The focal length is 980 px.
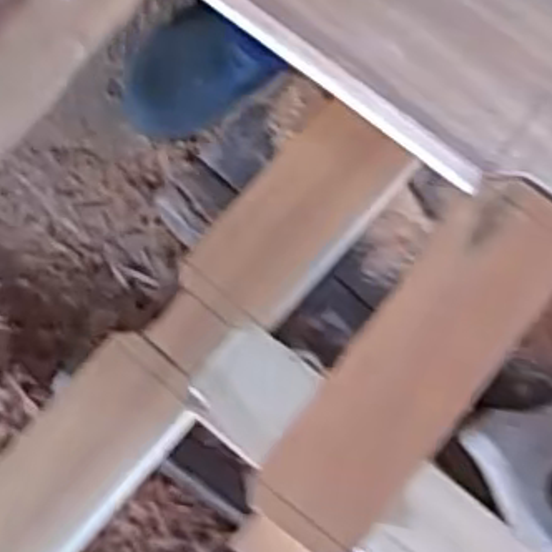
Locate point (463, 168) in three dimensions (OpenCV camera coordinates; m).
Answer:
(0.080, -0.046, 0.422)

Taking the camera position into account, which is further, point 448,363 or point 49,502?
point 49,502

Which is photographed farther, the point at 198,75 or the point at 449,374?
the point at 198,75

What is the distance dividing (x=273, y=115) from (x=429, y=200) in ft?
0.30

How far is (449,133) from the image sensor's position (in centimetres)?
41.4

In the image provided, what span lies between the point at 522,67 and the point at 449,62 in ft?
0.10

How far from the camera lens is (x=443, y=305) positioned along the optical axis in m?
0.39

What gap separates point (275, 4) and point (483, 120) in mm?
102

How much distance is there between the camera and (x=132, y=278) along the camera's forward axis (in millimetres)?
955

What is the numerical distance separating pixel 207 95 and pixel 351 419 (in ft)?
2.02

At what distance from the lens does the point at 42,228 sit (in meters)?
0.95

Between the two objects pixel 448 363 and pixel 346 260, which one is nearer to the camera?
pixel 448 363

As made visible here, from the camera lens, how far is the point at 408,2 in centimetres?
43.0

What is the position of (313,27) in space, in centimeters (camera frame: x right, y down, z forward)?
(1.6, -10.6, 42.3)

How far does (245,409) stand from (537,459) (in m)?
0.13

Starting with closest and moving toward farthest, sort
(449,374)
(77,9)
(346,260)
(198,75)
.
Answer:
(449,374) < (77,9) < (346,260) < (198,75)

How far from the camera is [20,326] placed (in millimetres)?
890

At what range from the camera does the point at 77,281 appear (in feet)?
3.06

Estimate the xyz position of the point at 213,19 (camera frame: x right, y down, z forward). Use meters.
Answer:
(-0.059, -0.243, 0.940)

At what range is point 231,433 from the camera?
0.45m

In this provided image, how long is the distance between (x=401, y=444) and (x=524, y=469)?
7.3 cm

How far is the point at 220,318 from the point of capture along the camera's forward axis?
0.46m

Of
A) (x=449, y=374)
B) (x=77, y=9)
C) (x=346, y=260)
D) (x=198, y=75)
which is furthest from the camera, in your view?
(x=198, y=75)
